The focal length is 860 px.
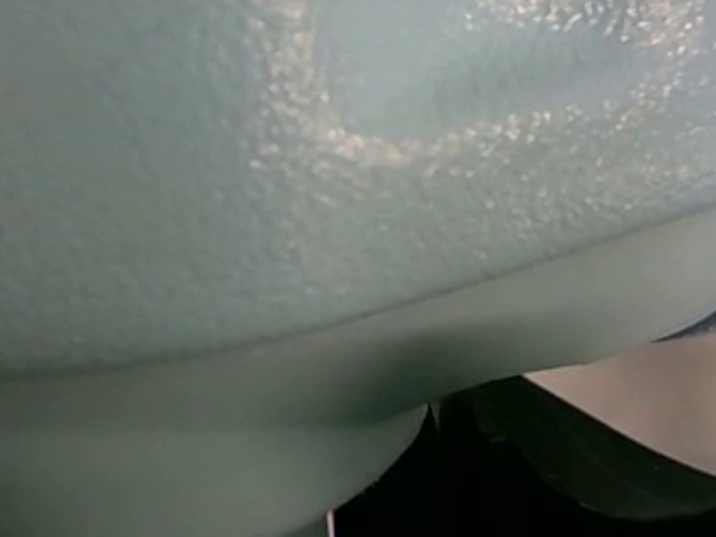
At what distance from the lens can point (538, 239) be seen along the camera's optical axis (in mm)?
65

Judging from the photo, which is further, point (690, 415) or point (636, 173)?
point (690, 415)

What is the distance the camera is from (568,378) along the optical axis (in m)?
0.360

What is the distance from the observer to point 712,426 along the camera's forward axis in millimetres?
402

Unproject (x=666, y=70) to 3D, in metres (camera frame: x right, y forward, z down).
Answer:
(0.024, 0.067, -0.015)

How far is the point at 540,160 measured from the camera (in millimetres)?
63

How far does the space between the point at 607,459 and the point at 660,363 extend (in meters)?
0.321

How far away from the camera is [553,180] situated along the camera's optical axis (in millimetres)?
64

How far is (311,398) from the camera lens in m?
0.065

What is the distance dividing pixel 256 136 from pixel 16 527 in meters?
0.036

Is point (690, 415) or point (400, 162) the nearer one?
point (400, 162)

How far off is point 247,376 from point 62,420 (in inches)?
0.54

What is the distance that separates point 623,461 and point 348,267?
0.125ft

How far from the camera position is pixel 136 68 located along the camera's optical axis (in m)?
0.050

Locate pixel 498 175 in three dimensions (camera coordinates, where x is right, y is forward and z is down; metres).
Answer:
(0.010, 0.062, -0.007)

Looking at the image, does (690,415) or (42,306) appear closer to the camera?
(42,306)

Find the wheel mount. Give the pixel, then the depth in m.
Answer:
[149, 476], 0.064 m

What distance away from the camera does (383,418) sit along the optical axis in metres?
0.071
